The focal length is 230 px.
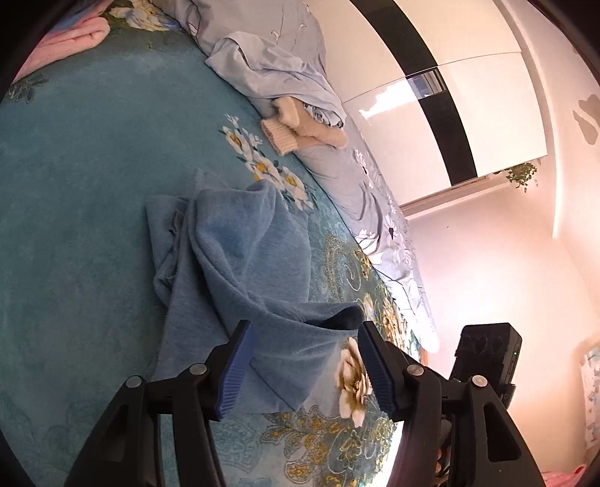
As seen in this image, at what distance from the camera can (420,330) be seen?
82.5cm

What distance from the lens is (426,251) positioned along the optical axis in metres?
2.847

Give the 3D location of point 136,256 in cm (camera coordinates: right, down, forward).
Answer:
(-13.3, -0.5, 14.8)

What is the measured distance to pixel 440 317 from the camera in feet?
7.364

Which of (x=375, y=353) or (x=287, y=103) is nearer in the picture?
(x=375, y=353)

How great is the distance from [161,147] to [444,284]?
292.6cm

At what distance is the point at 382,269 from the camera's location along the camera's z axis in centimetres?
62.8

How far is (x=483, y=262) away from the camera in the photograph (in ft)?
7.145

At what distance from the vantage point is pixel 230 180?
26.9cm

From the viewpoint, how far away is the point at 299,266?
0.238m

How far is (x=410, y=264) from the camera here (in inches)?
41.42

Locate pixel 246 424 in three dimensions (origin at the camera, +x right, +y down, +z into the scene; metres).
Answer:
(-0.054, 0.151, 0.173)

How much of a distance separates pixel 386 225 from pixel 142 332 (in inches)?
27.83

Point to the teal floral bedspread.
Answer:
(86, 157)

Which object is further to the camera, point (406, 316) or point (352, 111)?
point (352, 111)

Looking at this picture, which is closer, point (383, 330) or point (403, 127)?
point (383, 330)

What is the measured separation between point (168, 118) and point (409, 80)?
66.81 inches

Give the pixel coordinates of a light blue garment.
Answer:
(244,270)

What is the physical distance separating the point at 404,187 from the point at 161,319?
1.990 metres
